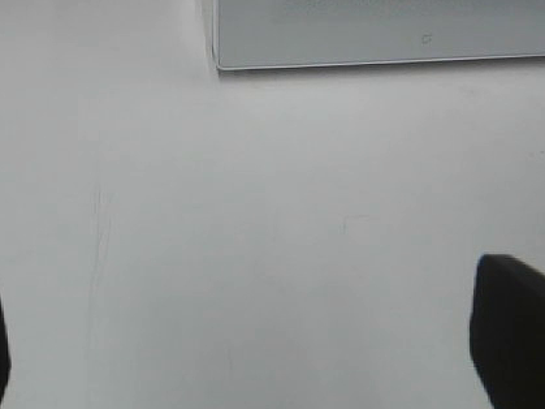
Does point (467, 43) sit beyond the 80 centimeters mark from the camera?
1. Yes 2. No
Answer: 2
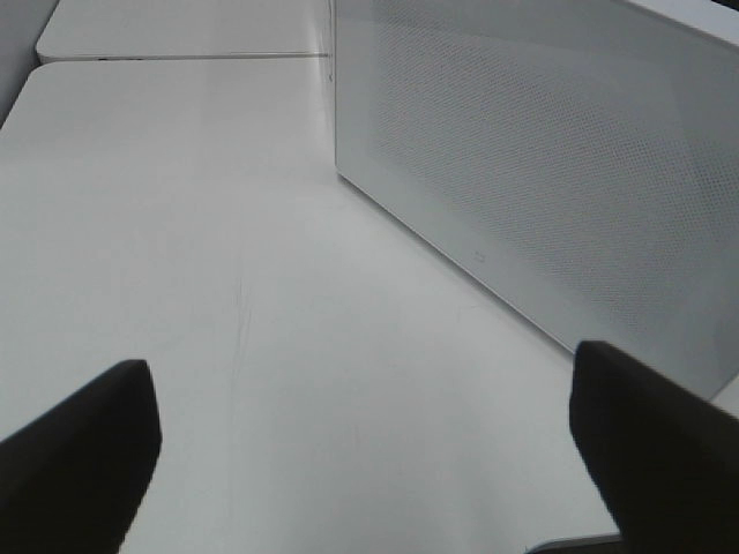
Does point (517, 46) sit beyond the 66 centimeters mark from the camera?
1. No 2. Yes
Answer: 1
